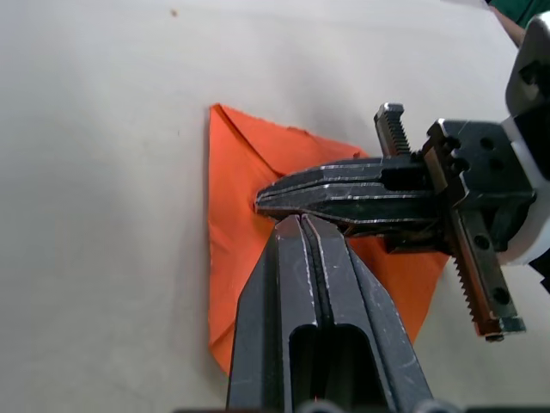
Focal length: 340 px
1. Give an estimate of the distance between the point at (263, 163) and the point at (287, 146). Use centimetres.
about 2.0 centimetres
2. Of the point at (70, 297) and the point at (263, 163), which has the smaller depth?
the point at (70, 297)
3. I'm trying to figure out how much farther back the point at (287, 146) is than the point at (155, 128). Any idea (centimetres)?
about 3.2 centimetres
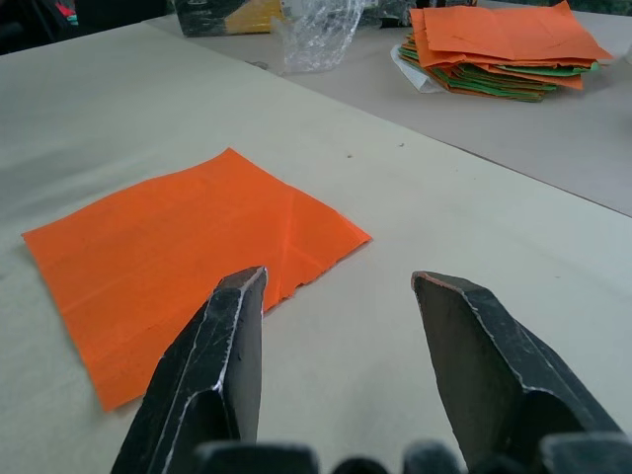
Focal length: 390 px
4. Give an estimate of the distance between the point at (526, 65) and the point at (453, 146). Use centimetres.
about 12.0 centimetres
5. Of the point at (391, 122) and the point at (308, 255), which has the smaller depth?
the point at (308, 255)
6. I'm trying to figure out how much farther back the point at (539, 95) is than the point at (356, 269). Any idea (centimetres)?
about 12.9 centimetres
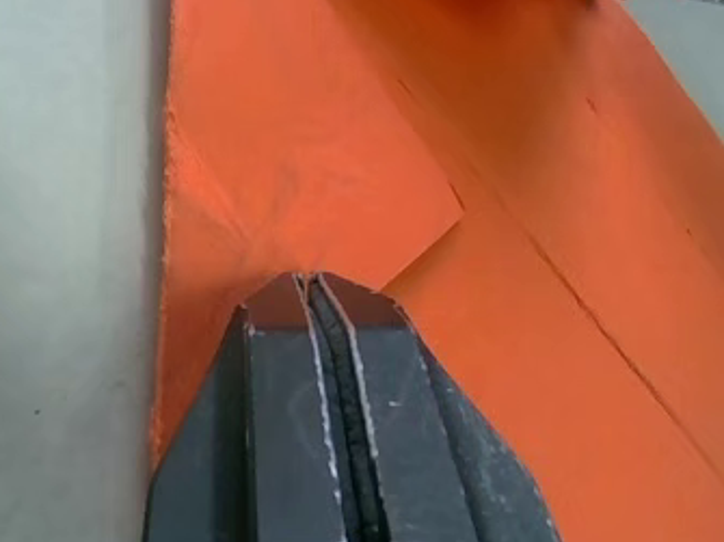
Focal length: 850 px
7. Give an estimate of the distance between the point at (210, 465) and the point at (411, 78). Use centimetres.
about 7.7 centimetres
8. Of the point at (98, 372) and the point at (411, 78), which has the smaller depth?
the point at (98, 372)
